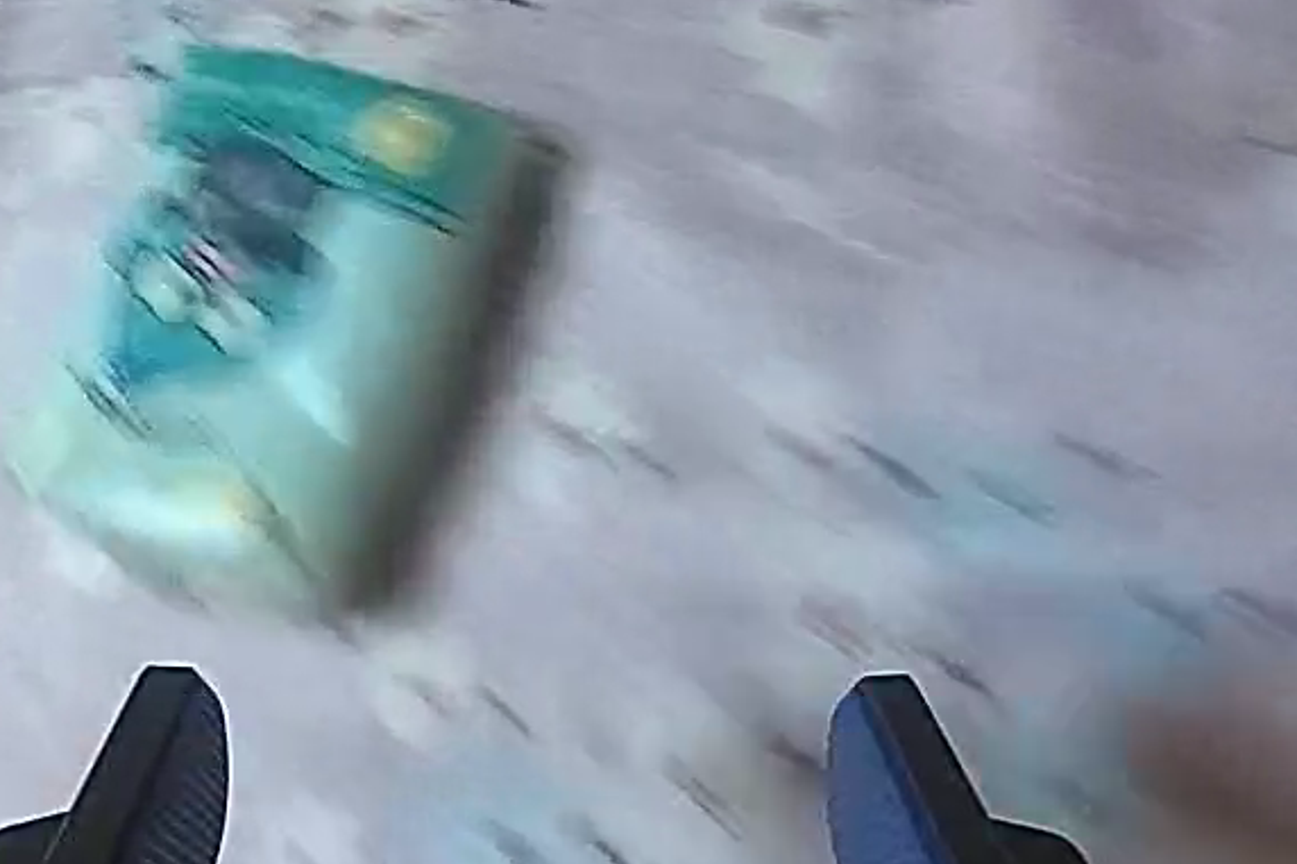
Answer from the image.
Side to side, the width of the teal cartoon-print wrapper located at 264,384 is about 0.055 metres.
